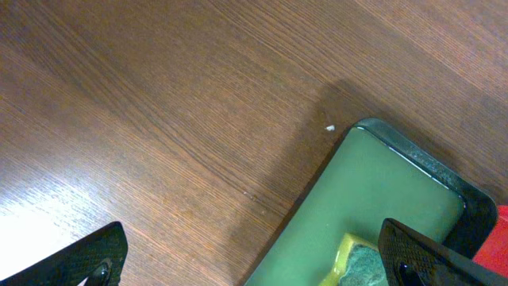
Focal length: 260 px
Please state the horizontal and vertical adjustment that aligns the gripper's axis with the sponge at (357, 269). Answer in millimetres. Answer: right 114 millimeters, down 177 millimeters
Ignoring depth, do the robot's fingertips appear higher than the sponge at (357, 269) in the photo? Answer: yes
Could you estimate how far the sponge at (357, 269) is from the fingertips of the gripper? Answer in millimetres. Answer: 243 millimeters
